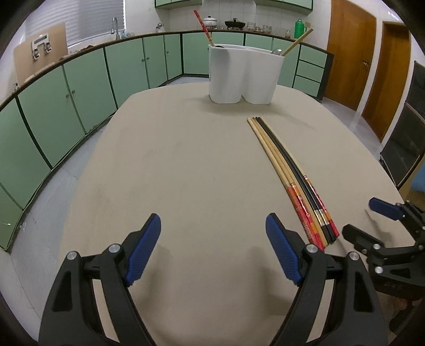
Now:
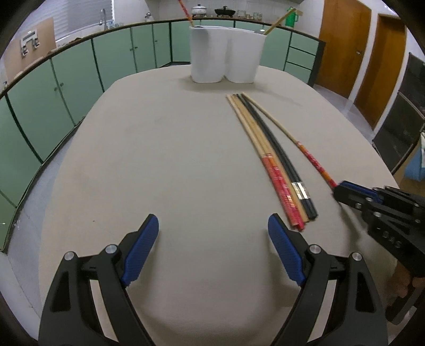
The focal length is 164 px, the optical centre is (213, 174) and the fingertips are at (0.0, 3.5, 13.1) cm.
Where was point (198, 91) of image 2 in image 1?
[217, 113]
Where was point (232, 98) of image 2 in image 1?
[253, 123]
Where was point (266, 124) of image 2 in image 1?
[287, 152]
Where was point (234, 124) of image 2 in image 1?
[256, 149]
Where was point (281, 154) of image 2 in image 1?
[303, 182]
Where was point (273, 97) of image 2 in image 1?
[290, 120]
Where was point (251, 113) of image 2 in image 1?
[273, 140]
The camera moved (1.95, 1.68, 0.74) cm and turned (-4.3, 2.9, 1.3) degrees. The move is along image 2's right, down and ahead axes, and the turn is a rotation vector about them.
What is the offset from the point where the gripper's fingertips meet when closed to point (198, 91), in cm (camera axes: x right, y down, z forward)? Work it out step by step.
In image 1: (217, 113)
Lens distortion: too large to triangulate
Estimated depth ~ 26.4 cm
Right of the camera ~ -2.7 cm
Down from the camera ~ -14.7 cm
From the fingertips = (right, down, depth) - fingertips = (-2.7, -14.7, 26.4) - (0.0, 3.5, 13.1) = (-2.7, -18.2, 13.3) cm
Would the fingertips close on that exact spot? no
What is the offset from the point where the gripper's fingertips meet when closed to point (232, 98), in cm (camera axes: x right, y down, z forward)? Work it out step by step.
In image 1: (253, 123)
Lens distortion: too large to triangulate
Estimated depth ~ 24.2 cm
Right of the camera ~ 3.1 cm
Down from the camera ~ -12.2 cm
From the fingertips = (right, down, depth) - fingertips = (3.1, -12.2, 24.2) - (0.0, 3.5, 13.1) = (3.1, -15.7, 11.1) cm
Would the fingertips close on that exact spot? no
